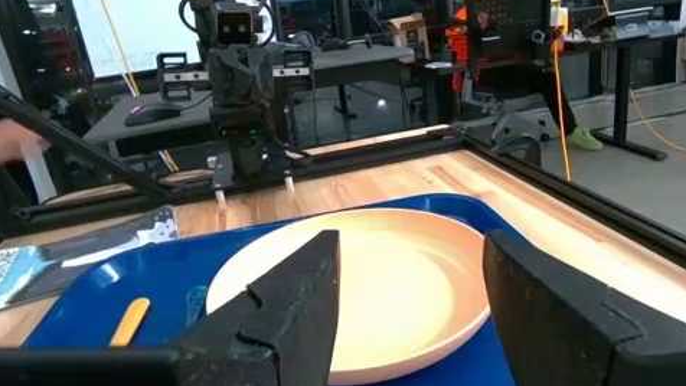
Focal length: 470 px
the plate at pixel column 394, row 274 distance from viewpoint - 0.454 meters
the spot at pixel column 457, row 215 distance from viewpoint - 0.549 meters
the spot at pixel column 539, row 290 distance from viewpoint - 0.077 meters
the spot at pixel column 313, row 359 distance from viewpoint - 0.079 meters
